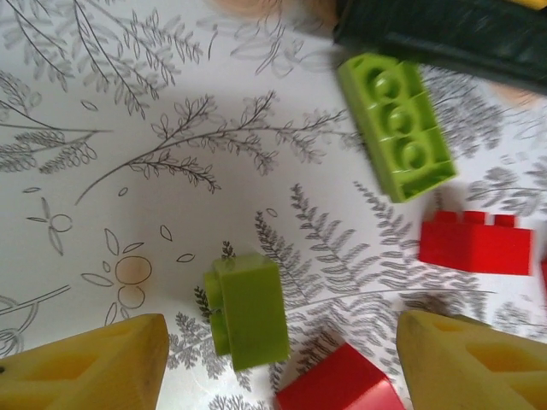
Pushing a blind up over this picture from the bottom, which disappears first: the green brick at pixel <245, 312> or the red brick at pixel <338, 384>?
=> the red brick
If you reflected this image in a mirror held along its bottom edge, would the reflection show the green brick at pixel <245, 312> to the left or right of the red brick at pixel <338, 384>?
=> left
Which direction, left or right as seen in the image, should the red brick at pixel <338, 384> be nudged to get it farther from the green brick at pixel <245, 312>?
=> right
